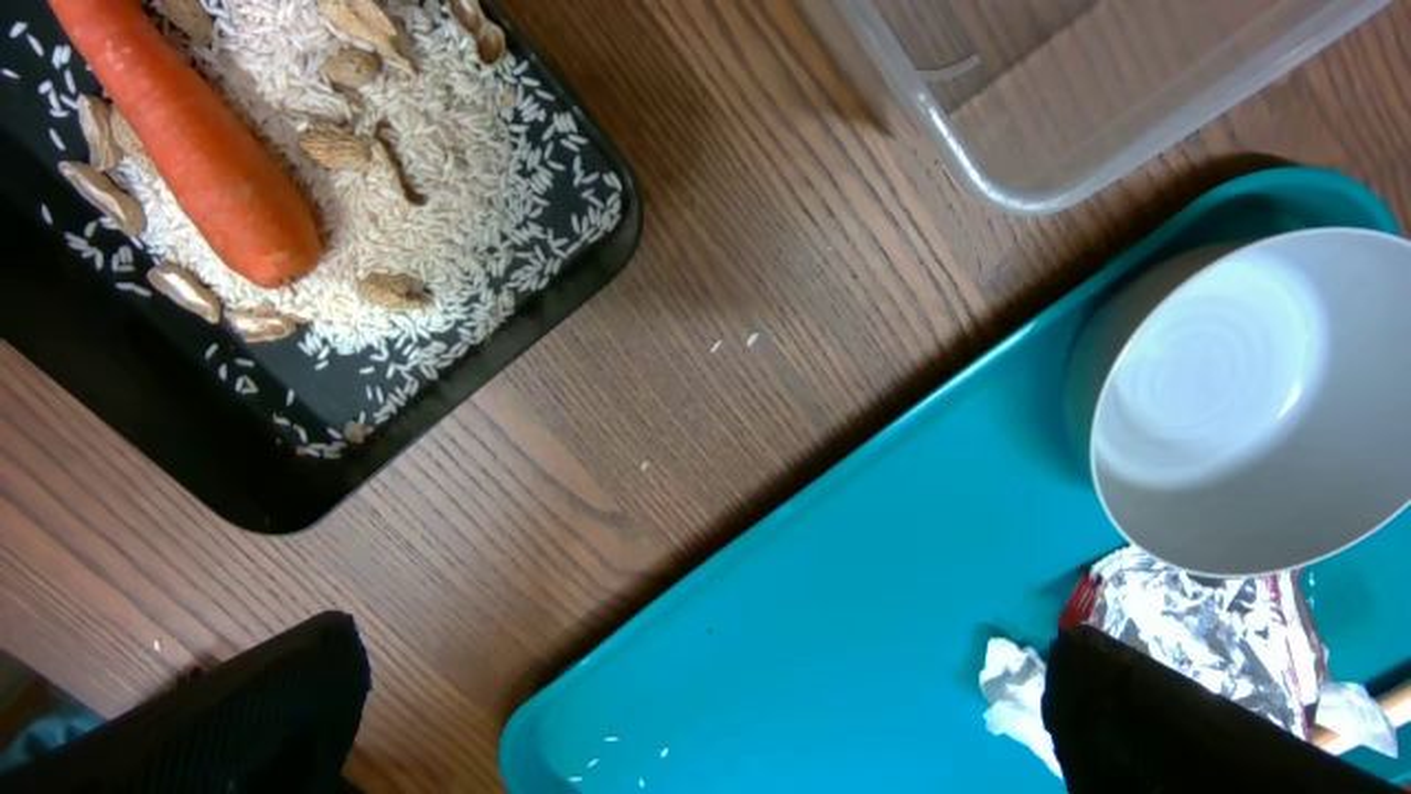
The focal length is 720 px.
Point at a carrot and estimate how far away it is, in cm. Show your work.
Location: (243, 201)
Edge pixels: (149, 158), (221, 103)
Size in the image = sqrt((221 - 149)**2 + (158 - 103)**2) = 91 px
Real size ~ 2.6 cm
Distance from the camera = focal length * real size / size in the image = 720 * 2.6 / 91 = 20.6 cm
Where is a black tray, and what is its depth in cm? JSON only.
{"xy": [135, 356], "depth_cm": 24.9}
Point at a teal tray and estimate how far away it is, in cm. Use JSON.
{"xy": [781, 682], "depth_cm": 32.0}
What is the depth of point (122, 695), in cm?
32.4
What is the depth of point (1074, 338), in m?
0.258
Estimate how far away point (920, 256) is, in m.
0.255
